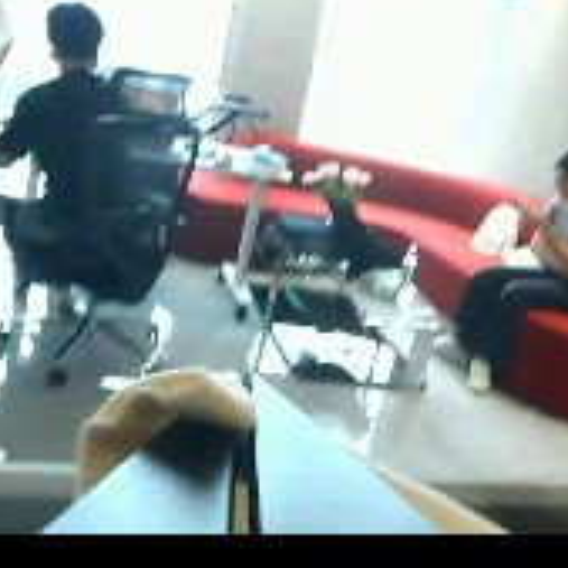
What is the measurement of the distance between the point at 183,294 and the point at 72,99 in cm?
105.6

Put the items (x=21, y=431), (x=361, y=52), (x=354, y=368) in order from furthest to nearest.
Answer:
(x=361, y=52)
(x=354, y=368)
(x=21, y=431)

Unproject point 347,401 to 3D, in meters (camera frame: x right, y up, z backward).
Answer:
(0.199, -0.368, -2.554)

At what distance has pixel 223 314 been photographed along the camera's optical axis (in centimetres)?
302.5

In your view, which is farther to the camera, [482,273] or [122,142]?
[482,273]

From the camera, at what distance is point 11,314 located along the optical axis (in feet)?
8.633

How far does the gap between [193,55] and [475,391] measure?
2.263m

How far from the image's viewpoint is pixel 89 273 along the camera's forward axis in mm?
2262

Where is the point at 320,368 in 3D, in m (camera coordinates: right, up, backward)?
(0.124, -0.285, -2.758)

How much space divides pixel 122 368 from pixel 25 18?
2.167 meters

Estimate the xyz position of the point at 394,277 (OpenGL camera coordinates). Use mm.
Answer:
(399, 25, -2951)

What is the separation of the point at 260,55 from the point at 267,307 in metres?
1.648

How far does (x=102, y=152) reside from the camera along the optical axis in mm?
2122

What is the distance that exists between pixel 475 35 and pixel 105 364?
306.5 centimetres

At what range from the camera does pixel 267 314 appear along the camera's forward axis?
10.090 ft

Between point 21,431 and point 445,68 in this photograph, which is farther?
point 445,68

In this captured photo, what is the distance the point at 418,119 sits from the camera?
180.51 inches

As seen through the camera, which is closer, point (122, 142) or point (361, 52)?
point (122, 142)

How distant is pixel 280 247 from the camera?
312.7 centimetres

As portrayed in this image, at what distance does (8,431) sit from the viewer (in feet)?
6.472

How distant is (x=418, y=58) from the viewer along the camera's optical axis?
445.6cm

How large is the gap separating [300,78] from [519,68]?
115.3 cm

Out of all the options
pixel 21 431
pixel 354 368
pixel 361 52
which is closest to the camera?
pixel 21 431
